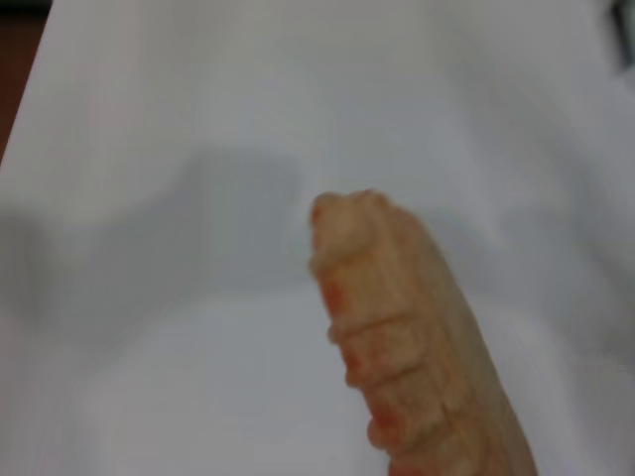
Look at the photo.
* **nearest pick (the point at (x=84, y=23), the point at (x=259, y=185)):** The point at (x=259, y=185)
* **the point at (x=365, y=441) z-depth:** 31.2 centimetres
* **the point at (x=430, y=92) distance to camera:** 50.1 centimetres
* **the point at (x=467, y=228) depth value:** 41.4 centimetres
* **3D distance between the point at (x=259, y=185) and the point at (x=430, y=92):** 18.0 centimetres
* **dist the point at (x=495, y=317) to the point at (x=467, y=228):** 7.1 centimetres
